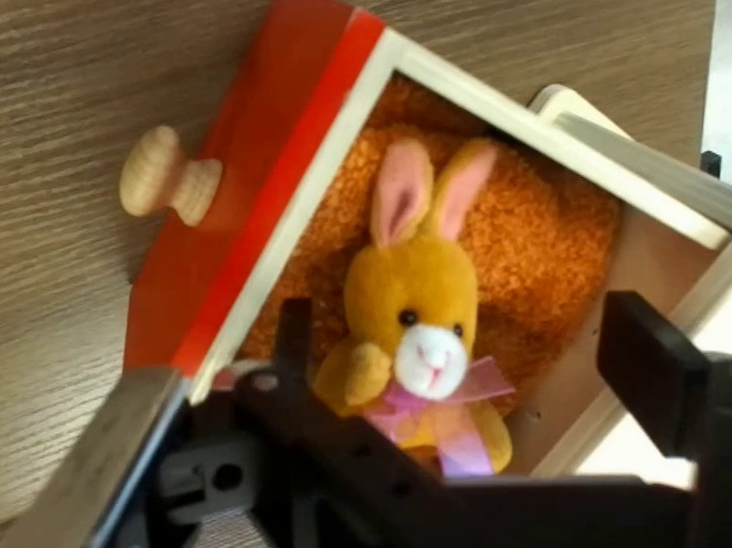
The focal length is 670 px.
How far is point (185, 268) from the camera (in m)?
0.168
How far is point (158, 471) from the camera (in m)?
0.102
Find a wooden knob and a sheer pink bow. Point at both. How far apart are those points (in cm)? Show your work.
Wooden knob: at (165, 180), depth ≈ 16.1 cm
Sheer pink bow: at (402, 409), depth ≈ 17.1 cm
Offset across the image ≈ 8.1 cm
Depth offset = 17.1 - 16.1 = 1.0 cm
Distance = √(offset across the image² + depth offset²) = √(8.1² + 1.0²) = 8.2 cm
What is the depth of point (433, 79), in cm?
12.2
